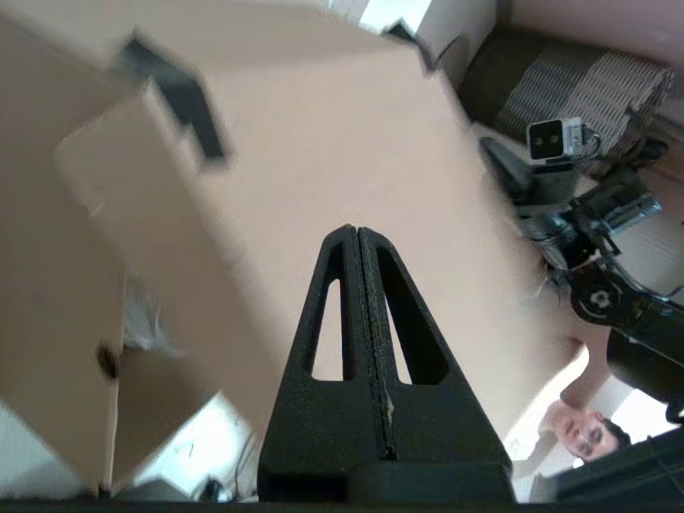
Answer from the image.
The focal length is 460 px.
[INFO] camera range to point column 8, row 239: 24.5cm
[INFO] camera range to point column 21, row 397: 32.6cm
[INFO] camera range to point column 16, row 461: 40.2cm
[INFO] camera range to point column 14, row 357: 30.3cm
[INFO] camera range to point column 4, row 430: 36.8cm
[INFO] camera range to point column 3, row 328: 29.2cm
